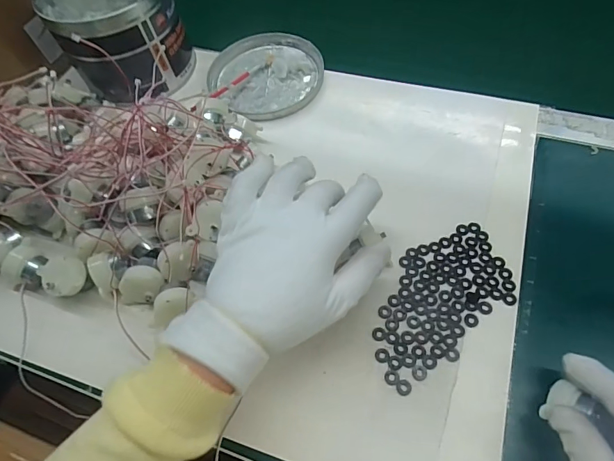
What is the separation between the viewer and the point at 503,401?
28.0 centimetres

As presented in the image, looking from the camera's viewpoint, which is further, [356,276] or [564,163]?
[564,163]

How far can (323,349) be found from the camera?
31.3 cm

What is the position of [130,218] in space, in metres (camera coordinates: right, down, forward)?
(-0.145, -0.010, 0.350)

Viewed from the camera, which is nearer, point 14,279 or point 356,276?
point 356,276

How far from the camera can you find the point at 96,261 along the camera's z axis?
13.35 inches

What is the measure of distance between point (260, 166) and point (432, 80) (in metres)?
0.85

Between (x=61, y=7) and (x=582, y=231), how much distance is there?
0.57 metres

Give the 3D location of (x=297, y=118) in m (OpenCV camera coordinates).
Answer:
(-0.010, -0.119, 0.439)

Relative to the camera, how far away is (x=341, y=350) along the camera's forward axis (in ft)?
1.02

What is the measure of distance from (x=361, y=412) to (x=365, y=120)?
28.1 centimetres

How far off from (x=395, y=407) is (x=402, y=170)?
0.692 feet

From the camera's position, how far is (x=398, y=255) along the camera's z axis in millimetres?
346

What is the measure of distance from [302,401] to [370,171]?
213mm

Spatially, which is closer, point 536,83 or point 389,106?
point 389,106

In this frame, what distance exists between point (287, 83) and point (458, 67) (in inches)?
26.83

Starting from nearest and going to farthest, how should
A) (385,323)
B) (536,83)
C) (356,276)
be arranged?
(356,276) < (385,323) < (536,83)

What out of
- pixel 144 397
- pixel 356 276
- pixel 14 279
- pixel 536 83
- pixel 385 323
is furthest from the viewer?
pixel 536 83

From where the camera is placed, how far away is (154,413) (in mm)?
228

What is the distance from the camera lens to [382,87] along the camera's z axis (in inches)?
18.19

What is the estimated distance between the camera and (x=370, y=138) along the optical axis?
16.40 inches

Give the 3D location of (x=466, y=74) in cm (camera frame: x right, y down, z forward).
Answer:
(38.6, -37.6, 98.3)

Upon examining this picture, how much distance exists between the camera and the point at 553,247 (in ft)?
1.10
